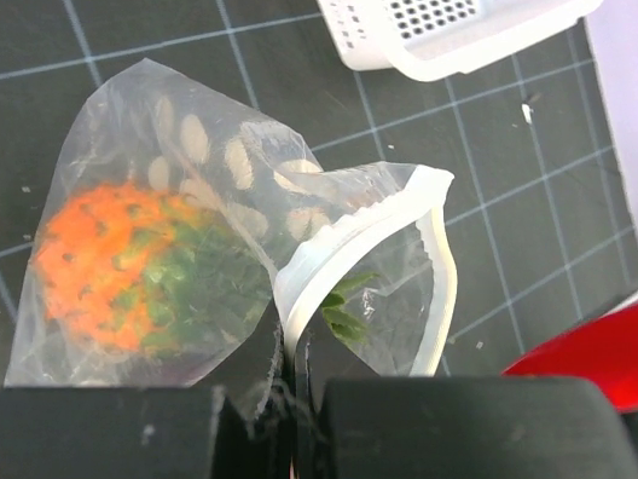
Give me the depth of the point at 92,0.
0.327m
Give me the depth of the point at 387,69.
0.443m
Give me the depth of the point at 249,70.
0.380m
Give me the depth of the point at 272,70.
0.389m
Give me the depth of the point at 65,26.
0.318m
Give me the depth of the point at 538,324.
0.533m
